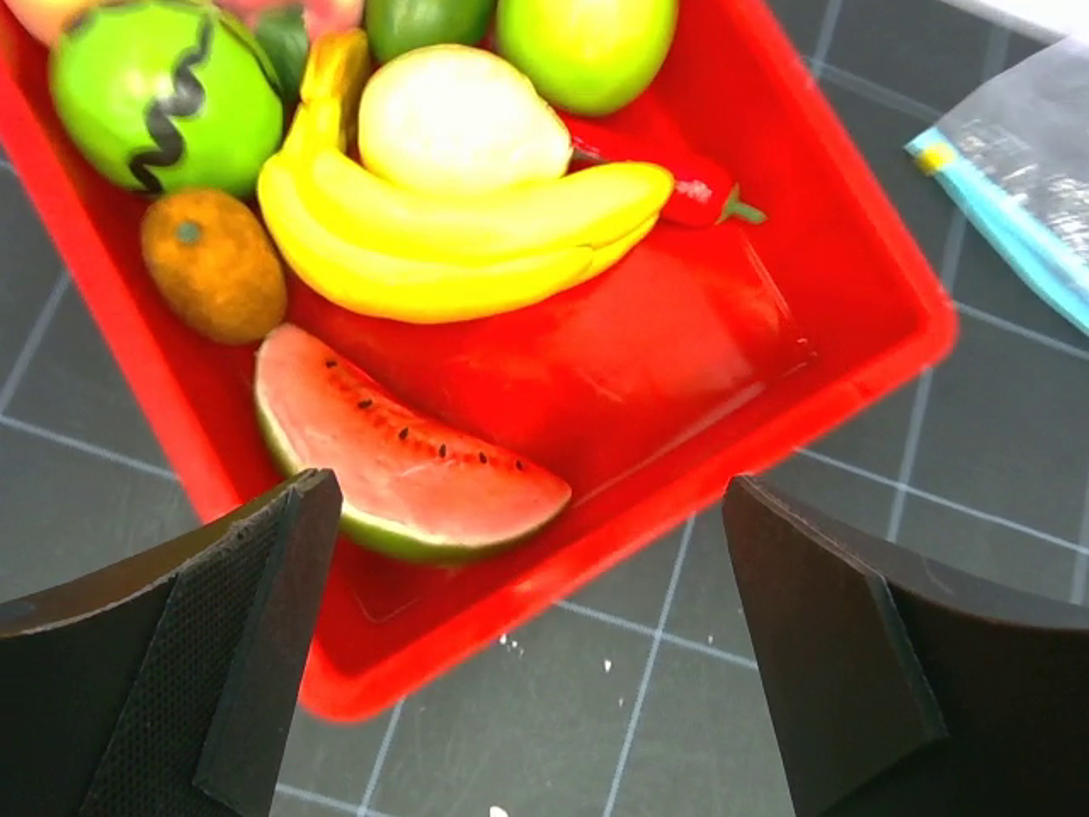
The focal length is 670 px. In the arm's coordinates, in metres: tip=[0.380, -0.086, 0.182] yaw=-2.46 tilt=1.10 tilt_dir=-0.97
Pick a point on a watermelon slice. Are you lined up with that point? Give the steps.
Watermelon slice: at (433, 494)
Spot straight below the gripper: (488, 522)
Offset right in the picture ≈ -0.022 m
Offset up in the picture ≈ 0.010 m
Picture right, in the arm's axes = (cos(yaw), sin(yaw)) = (cos(-2.46), sin(-2.46)) = (-0.777, -0.630)
Picture up, in the arm's axes = (-sin(yaw), cos(yaw)) = (0.630, -0.777)
Move = offset right × picture right + offset up × picture up = -0.022 × (-0.777, -0.630) + 0.010 × (0.630, -0.777) = (0.023, 0.006) m
New position = tip + move = (0.380, -0.086) + (0.023, 0.006) = (0.403, -0.080) m
Length of the move = √(0.023² + 0.006²) = 0.024 m
Lined up (within 0.02 m)? 0.024 ≥ 0.02, so no
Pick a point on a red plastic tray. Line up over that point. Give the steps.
Red plastic tray: at (674, 375)
Spot straight below the gripper: (488, 522)
Offset right in the picture ≈ 0.093 m
Offset up in the picture ≈ 0.073 m
Picture right, in the arm's axes = (cos(yaw), sin(yaw)) = (cos(-2.46), sin(-2.46)) = (-0.777, -0.630)
Picture up, in the arm's axes = (-sin(yaw), cos(yaw)) = (0.630, -0.777)
Move = offset right × picture right + offset up × picture up = 0.093 × (-0.777, -0.630) + 0.073 × (0.630, -0.777) = (-0.026, -0.115) m
New position = tip + move = (0.380, -0.086) + (-0.026, -0.115) = (0.354, -0.201) m
Length of the move = √((-0.026)² + (-0.115)²) = 0.118 m
Lined up to begin with (within 0.02 m)? 0.118 ≥ 0.02, so no
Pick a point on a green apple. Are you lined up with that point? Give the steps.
Green apple: at (591, 55)
Spot straight below the gripper: (488, 522)
Offset right in the picture ≈ 0.039 m
Offset up in the picture ≈ 0.195 m
Picture right, in the arm's axes = (cos(yaw), sin(yaw)) = (cos(-2.46), sin(-2.46)) = (-0.777, -0.630)
Picture up, in the arm's axes = (-sin(yaw), cos(yaw)) = (0.630, -0.777)
Move = offset right × picture right + offset up × picture up = 0.039 × (-0.777, -0.630) + 0.195 × (0.630, -0.777) = (0.093, -0.176) m
New position = tip + move = (0.380, -0.086) + (0.093, -0.176) = (0.473, -0.262) m
Length of the move = √(0.093² + (-0.176)²) = 0.199 m
Lined up (within 0.02 m)? 0.199 ≥ 0.02, so no
